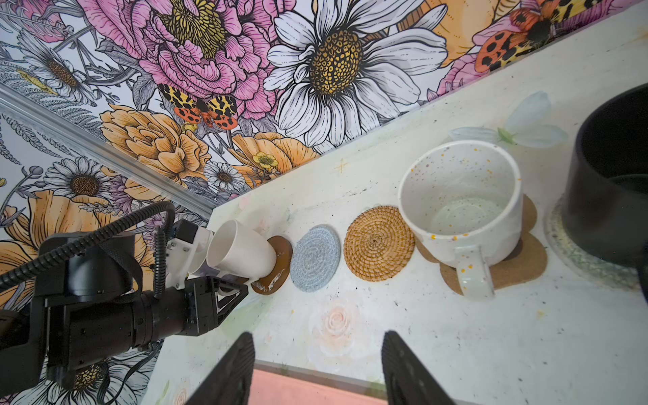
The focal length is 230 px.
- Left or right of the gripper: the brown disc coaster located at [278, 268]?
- That's left.
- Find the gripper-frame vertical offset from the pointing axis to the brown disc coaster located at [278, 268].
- In the end effector's frame, the vertical correction needed to align with the brown disc coaster located at [278, 268] is 7.2 in down.
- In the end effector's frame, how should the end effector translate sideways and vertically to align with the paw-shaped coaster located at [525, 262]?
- The in-plane displacement from the gripper axis to the paw-shaped coaster located at [525, 262] amounts to 7.8 in to the right and 1.8 in down.
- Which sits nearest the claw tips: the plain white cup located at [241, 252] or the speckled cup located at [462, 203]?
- The speckled cup — that one's closer.
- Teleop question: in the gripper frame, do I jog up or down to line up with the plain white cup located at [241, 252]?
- To aim directly at the plain white cup located at [241, 252], the end effector must shift, in its own frame, down.
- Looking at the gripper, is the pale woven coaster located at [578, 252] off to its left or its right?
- Looks like right.
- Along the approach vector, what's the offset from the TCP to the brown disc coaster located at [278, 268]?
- Approx. 10.6 in.
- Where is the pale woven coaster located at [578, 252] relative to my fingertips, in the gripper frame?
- The gripper should go 8.9 in to the right, 1.1 in down and 3.8 in forward.
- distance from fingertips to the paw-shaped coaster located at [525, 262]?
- Close to 9.1 in.
